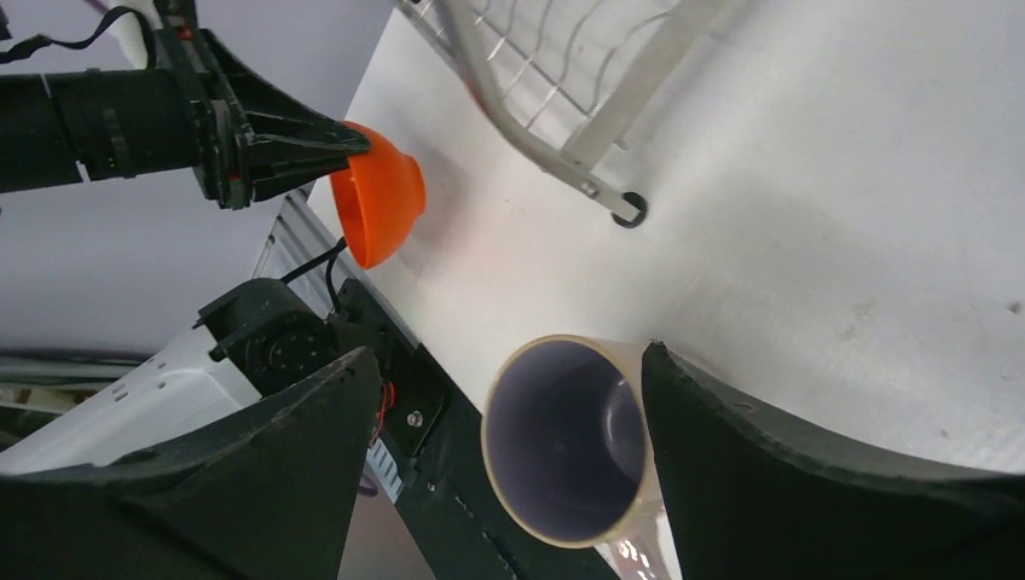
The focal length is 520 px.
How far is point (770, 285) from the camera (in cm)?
28.4
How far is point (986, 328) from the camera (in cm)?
22.5
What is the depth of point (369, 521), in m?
0.47
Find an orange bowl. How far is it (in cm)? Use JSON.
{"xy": [378, 187], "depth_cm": 35.4}
